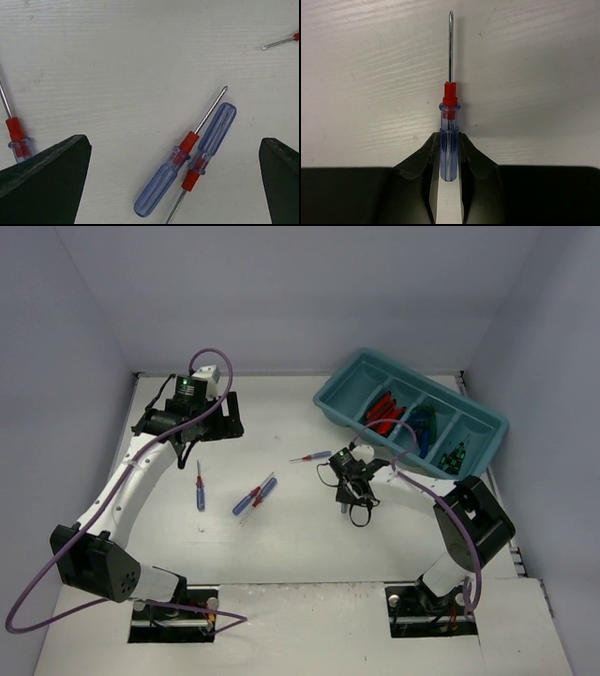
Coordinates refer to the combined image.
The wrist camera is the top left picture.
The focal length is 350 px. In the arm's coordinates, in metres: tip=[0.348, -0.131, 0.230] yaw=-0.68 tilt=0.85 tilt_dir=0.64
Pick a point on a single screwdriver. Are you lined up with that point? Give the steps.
Single screwdriver: pixel (10, 112)
Where the gripper would land if lowered straight down: (126, 108)
Error right in the picture: about -0.108 m
Error up in the picture: about -0.002 m
Picture right, in the arm's axes = (cos(yaw), sin(yaw)) = (cos(-0.68), sin(-0.68)) = (0.778, -0.629)
Picture up, in the arm's axes = (-sin(yaw), cos(yaw)) = (0.629, 0.778)
Move = error right * picture right + error up * picture up = -0.108 * (0.778, -0.629) + (-0.002) * (0.629, 0.778) = (-0.085, 0.066) m
New position = tip + move = (0.348, -0.131) + (-0.085, 0.066) = (0.263, -0.065) m
Distance to move = sqrt((-0.085)^2 + 0.066^2) = 0.108 m
Lined up (within 0.02 m)? 0.108 >= 0.02, so no
